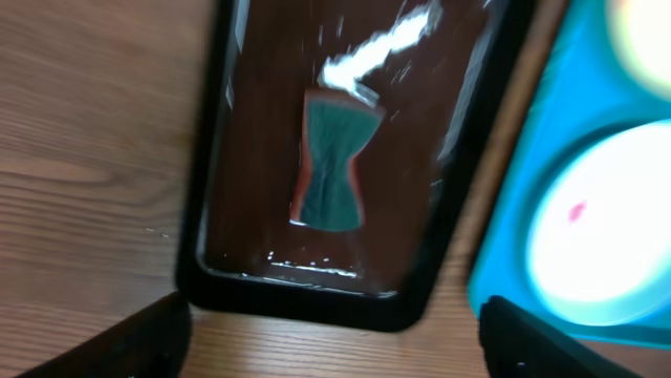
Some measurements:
Q: Give the lateral move that would center the gripper on the black tray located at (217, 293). Give it in inches. No need to be exact. Just the number. Count right as positive.
A: -4
Q: how far to the sponge from the fingertips
Give it in inches. No need to be exact. Just the number.
A: 6
Q: Teleop check — nudging the hand 3 in forward, would it still be short of the black tray? Yes or no?
A: yes
